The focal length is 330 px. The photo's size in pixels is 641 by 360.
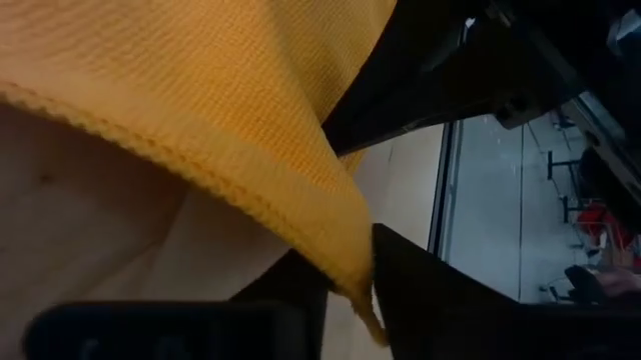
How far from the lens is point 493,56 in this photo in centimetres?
9.7

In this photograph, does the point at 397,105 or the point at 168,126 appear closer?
the point at 168,126

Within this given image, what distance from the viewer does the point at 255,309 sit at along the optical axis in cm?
3.5

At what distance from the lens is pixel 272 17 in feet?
0.345

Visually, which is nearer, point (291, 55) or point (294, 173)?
point (294, 173)

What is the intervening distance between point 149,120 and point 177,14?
34 mm

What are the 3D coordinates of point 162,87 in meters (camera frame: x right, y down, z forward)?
(-0.041, -0.025, 0.082)

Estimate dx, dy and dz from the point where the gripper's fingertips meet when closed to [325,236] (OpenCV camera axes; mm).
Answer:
(-10, -5, -26)

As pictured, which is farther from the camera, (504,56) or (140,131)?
(504,56)

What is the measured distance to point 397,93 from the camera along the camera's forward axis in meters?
0.114

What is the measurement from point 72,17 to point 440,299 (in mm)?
98

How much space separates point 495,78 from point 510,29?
1.4 centimetres

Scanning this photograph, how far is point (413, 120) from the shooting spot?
0.114 m

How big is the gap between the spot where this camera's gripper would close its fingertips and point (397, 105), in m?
0.049

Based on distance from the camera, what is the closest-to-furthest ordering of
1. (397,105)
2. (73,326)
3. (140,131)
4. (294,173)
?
(73,326) < (140,131) < (294,173) < (397,105)

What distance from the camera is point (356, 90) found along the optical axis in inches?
4.71

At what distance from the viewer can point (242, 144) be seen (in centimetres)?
8.6

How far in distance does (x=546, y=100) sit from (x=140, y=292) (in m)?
0.121

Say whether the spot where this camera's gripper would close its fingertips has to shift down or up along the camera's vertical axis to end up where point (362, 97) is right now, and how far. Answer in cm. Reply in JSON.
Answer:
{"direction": "up", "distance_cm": 5.1}

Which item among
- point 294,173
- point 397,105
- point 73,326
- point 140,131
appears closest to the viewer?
point 73,326

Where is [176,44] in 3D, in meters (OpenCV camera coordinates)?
(-0.040, -0.038, 0.087)

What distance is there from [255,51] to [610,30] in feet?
0.328

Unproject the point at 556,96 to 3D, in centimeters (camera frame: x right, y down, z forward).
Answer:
(6.6, -2.5, 9.1)

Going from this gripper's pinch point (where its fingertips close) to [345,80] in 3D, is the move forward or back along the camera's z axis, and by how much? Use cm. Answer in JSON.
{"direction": "forward", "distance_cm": 2.7}

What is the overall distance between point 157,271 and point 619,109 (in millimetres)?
137

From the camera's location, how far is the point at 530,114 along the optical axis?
0.100m

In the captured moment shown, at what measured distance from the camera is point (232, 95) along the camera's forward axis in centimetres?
9.3
